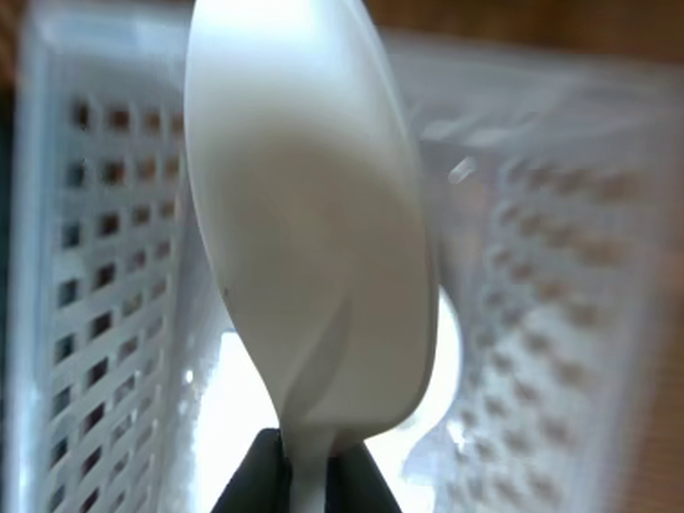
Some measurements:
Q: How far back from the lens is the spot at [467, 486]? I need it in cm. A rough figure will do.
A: about 22 cm
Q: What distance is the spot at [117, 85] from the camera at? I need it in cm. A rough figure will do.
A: about 13 cm
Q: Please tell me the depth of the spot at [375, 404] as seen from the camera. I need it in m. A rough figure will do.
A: about 0.09 m
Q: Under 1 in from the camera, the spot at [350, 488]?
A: nope
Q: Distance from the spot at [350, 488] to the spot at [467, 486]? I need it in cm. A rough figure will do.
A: about 17 cm
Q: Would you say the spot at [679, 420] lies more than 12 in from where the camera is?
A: nope
